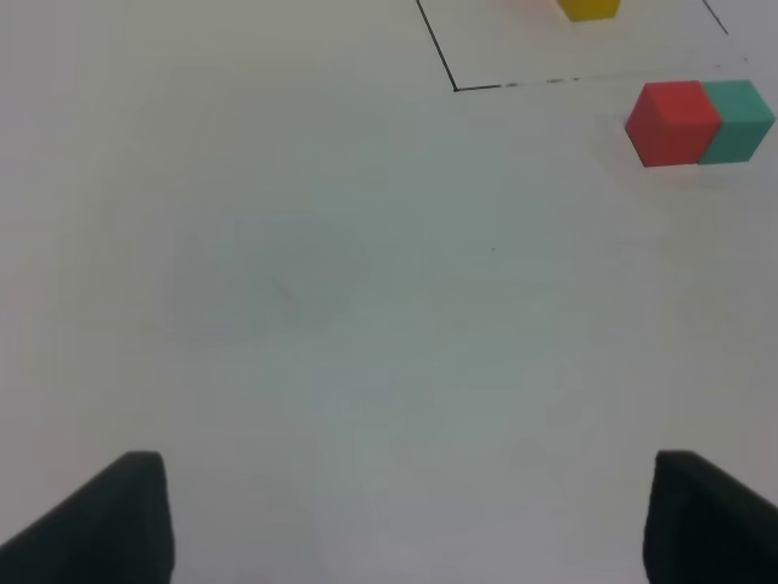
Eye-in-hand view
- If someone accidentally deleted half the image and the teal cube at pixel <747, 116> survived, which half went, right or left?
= left
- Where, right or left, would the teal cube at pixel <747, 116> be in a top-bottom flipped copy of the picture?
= right
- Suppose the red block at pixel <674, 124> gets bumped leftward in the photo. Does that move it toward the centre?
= yes
